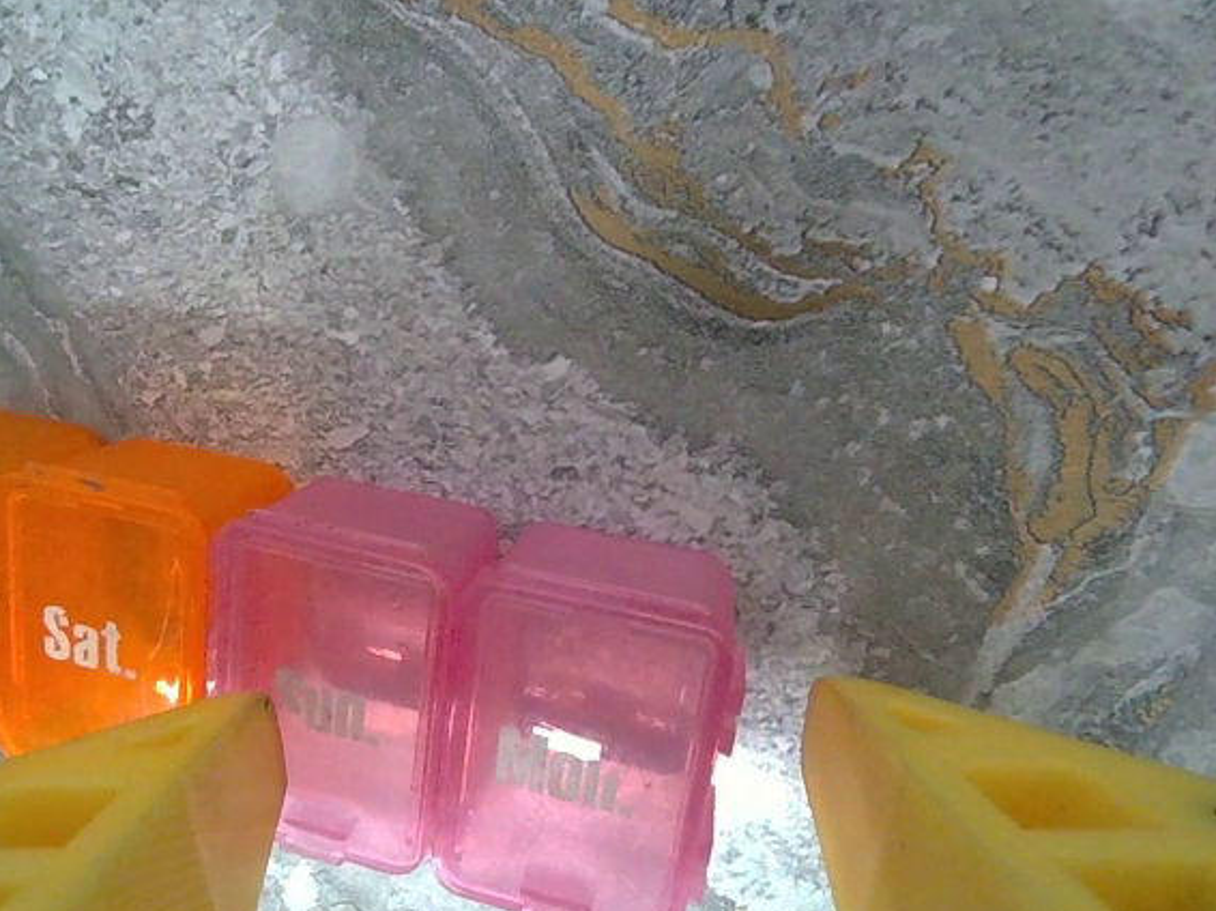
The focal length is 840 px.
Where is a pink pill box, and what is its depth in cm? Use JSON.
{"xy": [596, 662], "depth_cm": 8.4}
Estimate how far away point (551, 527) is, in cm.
10.4
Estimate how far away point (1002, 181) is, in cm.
8.7
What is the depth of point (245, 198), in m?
0.107
